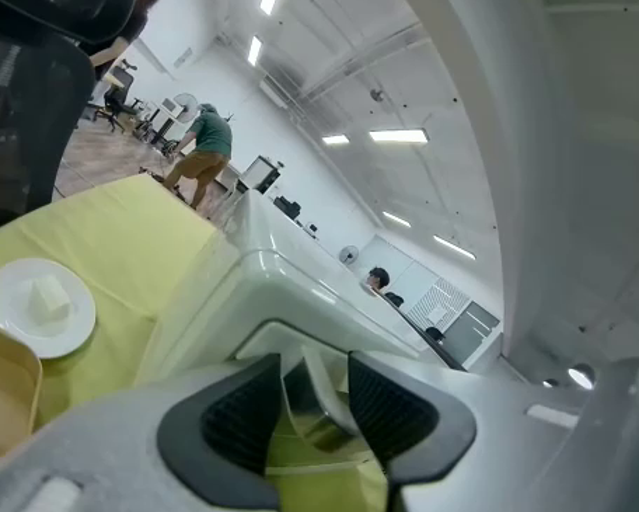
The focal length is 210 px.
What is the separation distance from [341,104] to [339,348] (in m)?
5.070

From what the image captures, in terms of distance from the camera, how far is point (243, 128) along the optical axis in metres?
4.714

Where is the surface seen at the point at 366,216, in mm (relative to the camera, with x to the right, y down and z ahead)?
(1405, -1176, 6186)

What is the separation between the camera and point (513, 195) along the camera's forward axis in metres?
1.211

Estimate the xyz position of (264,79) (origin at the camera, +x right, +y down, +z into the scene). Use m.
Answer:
(-1.365, -4.370, 4.231)

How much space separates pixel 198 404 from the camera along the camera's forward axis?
0.061 meters

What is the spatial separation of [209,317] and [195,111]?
19.001ft

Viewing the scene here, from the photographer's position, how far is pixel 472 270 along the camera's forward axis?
4.562 meters

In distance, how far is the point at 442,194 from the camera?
147.90 inches

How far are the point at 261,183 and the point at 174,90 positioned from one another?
3910 millimetres

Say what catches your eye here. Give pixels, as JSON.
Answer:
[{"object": "white plate", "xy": [39, 305]}]

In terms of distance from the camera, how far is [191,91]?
12.099ft

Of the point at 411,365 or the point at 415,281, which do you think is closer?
the point at 411,365

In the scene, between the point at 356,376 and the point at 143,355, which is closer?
the point at 356,376

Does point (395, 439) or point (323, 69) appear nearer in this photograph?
point (395, 439)

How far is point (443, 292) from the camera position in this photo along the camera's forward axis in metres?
4.708

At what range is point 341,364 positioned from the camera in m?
0.121

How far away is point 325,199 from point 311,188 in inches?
20.01
